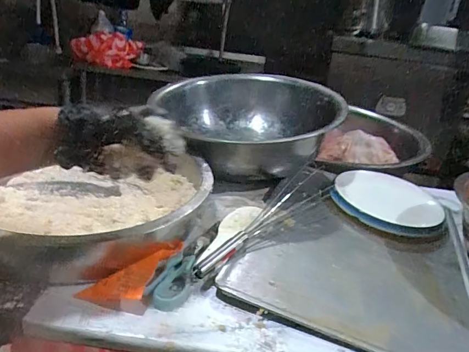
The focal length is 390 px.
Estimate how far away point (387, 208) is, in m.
0.725
